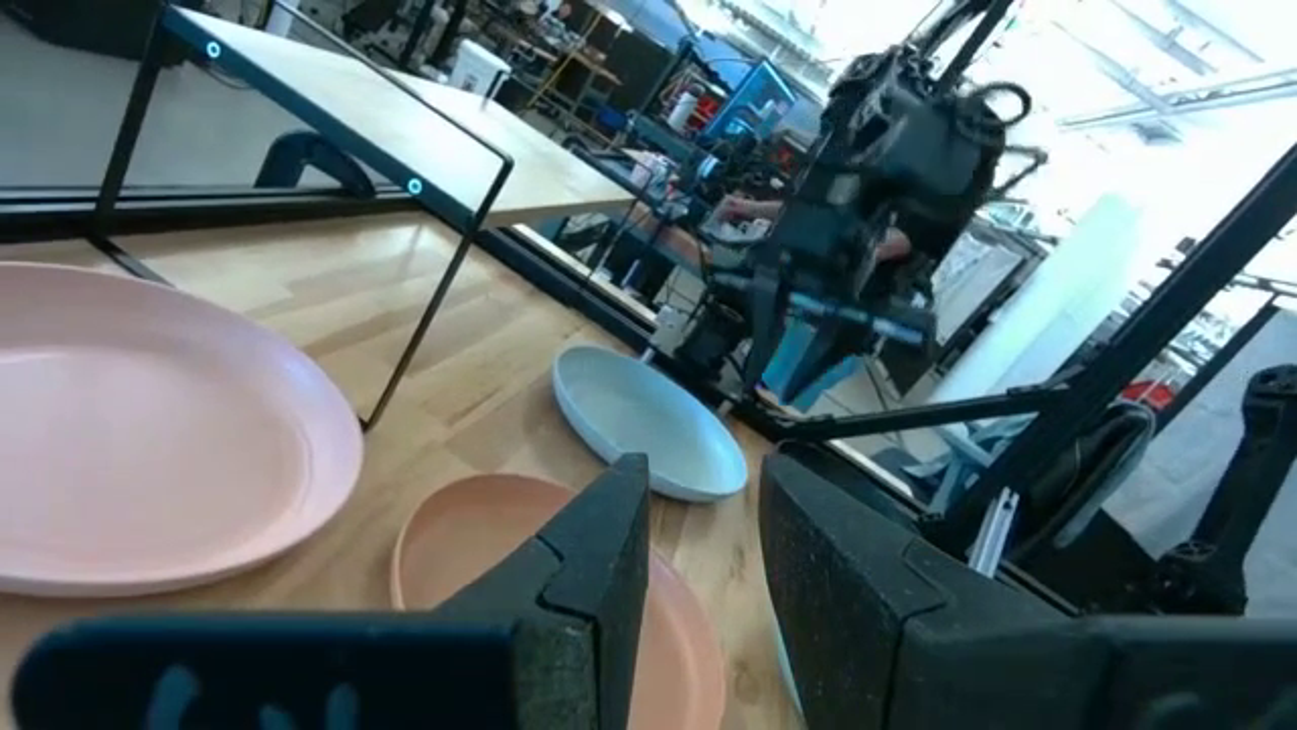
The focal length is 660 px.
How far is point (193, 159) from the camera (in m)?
2.482
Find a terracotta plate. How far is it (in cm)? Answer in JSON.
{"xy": [479, 516], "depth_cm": 37.7}
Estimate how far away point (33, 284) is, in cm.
30.7
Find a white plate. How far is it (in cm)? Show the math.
Position in the image: (633, 412)
Endpoints: (554, 367), (744, 486)
Size in pixels = √((744 − 554)² + (486 − 367)²) = 224 px
Physical size ≈ 19.7 cm
Distance from the camera = focal length × physical size / size in pixels = 660 × 19.7 / 224 = 58.0 cm
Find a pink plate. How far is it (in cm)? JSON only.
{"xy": [183, 445], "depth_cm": 30.6}
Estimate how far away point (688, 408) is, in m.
0.666
